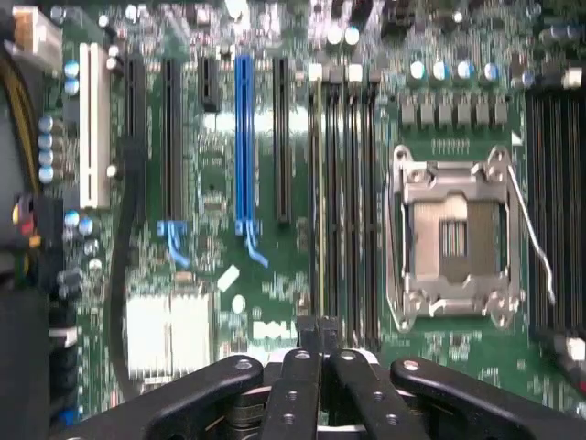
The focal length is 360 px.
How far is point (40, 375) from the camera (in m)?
0.172
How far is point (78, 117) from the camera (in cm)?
19.7
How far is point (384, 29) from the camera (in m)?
0.200
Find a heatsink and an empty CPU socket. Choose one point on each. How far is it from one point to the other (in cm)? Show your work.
Heatsink: pixel (169, 330), depth ≈ 19.5 cm
Empty CPU socket: pixel (456, 239), depth ≈ 20.1 cm
Offset across the image ≈ 16.5 cm
Depth offset = 20.1 - 19.5 = 0.6 cm
Straight-line distance = sqrt(offset across the image^2 + depth offset^2) = sqrt(16.5^2 + 0.6^2) = 16.5 cm
